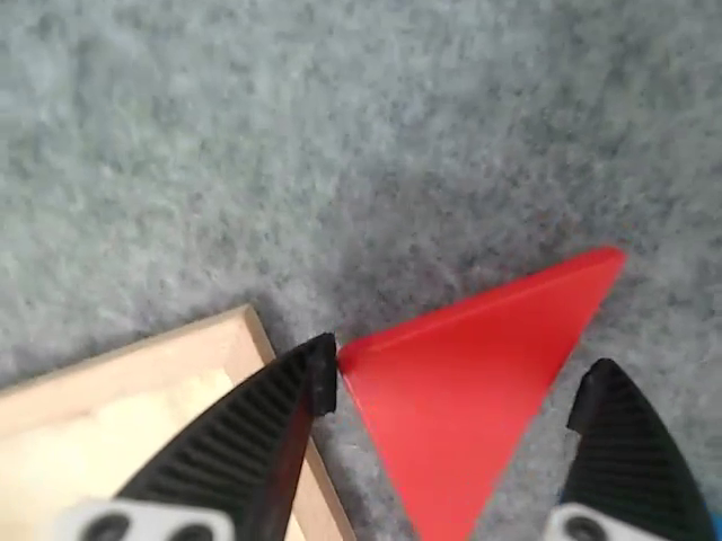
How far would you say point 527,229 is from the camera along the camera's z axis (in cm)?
11.9

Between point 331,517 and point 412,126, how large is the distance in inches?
3.91

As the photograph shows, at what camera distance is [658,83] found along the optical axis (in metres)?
0.110

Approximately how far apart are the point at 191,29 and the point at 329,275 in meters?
0.062

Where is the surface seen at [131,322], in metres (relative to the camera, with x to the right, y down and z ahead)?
(-0.061, 0.013, 0.129)

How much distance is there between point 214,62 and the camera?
0.112 metres

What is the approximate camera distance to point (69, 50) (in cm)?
11.3

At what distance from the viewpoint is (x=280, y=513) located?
0.089 metres

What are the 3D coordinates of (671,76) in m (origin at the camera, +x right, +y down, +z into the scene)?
(0.064, -0.042, 0.110)

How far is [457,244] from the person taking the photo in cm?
12.1

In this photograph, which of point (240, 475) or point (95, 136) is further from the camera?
point (95, 136)

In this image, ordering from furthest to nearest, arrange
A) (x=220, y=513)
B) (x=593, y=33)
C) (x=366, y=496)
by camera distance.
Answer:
(x=366, y=496) > (x=593, y=33) > (x=220, y=513)

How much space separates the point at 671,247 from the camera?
0.391 feet

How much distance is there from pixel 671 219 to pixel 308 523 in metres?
0.116

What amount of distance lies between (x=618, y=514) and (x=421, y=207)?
0.071 metres

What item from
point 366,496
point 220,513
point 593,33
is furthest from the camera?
point 366,496

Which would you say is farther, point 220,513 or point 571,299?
point 571,299

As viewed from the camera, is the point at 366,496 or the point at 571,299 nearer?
the point at 571,299

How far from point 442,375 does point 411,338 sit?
0.041ft

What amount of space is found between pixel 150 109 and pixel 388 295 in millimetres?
69

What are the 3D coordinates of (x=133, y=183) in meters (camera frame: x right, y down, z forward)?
(-0.056, -0.021, 0.120)

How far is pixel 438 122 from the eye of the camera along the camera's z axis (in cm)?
11.4

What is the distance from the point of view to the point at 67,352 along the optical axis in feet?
0.434
